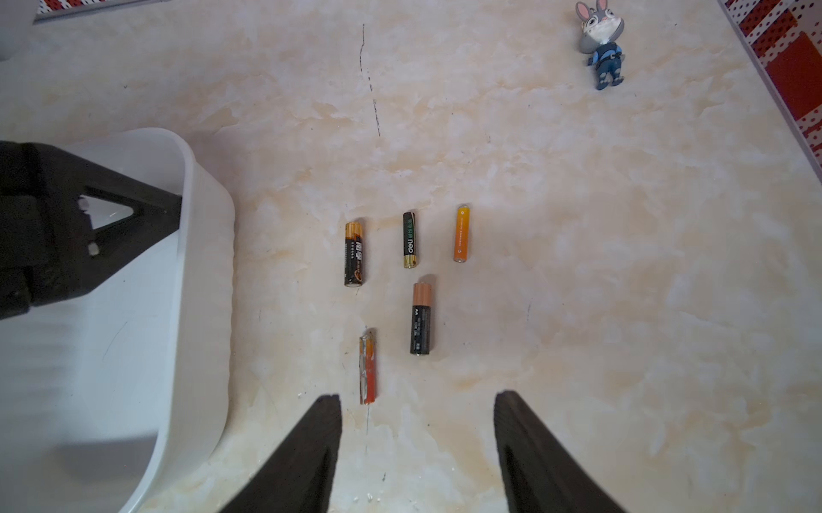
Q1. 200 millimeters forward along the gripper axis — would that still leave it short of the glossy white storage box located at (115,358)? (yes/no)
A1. no

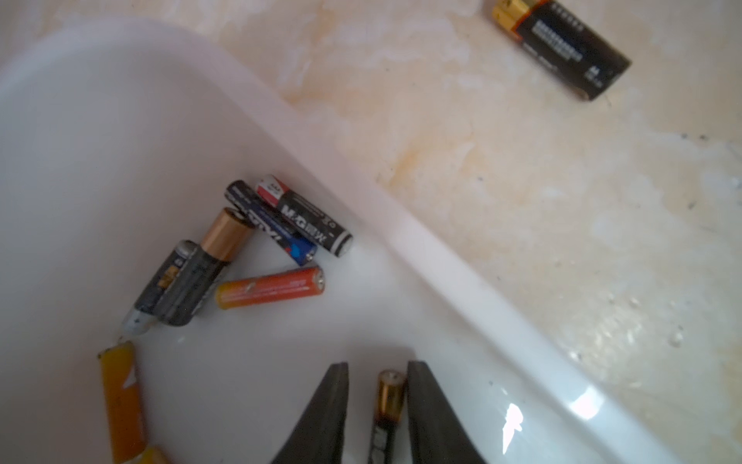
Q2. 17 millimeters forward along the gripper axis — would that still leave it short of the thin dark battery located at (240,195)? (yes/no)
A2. yes

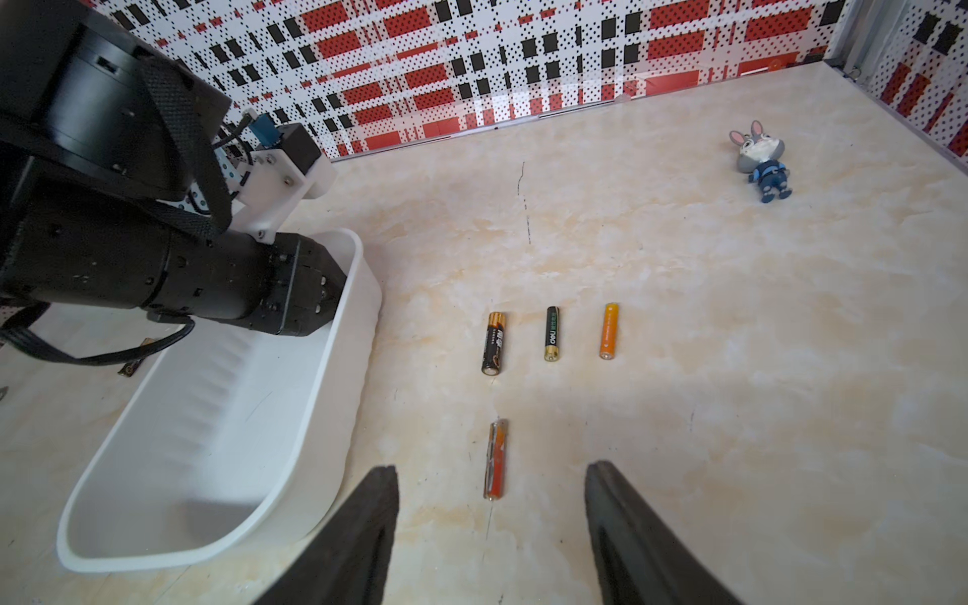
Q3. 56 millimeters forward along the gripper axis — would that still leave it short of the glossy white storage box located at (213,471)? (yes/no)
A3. yes

